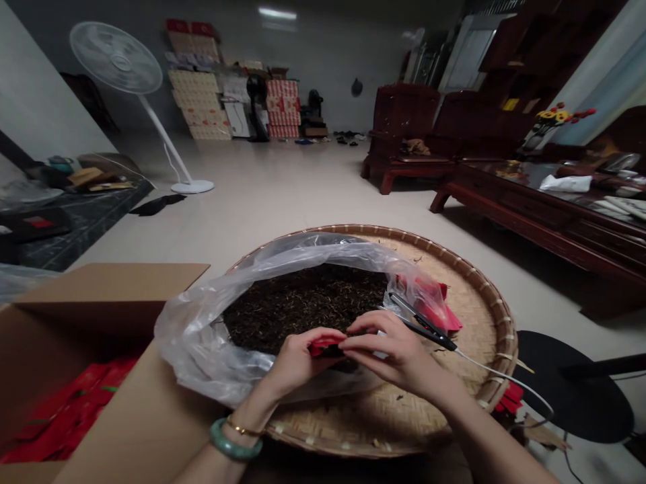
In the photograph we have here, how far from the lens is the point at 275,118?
4.121 metres

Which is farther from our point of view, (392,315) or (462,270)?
(462,270)

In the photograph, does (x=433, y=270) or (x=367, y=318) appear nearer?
(x=367, y=318)

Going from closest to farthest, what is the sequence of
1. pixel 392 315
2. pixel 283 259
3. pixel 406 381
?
pixel 406 381
pixel 392 315
pixel 283 259

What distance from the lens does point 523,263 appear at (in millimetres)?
1316

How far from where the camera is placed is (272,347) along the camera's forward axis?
0.390m

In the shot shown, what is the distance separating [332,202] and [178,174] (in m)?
1.362

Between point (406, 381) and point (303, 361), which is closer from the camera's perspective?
point (406, 381)

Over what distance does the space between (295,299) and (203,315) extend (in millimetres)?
172

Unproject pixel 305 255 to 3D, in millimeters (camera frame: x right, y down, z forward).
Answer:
(-35, 36, 435)

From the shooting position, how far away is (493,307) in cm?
47.2

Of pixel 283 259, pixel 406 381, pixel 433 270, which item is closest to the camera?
pixel 406 381

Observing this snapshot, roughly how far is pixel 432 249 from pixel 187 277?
2.449 feet

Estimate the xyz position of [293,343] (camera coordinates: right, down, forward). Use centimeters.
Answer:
(-4.1, 19.0, 30.4)

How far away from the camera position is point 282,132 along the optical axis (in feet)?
14.338

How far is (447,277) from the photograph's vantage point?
1.945 ft

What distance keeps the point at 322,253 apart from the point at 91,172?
6.826 ft

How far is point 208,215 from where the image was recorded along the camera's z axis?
1746mm

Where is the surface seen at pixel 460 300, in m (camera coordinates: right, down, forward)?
(0.364, 0.204, 0.527)

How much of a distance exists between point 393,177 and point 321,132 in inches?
136.42

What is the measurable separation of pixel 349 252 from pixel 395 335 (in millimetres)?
257

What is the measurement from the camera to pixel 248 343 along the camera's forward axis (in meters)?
0.379

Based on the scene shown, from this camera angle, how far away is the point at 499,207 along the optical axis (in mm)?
1182
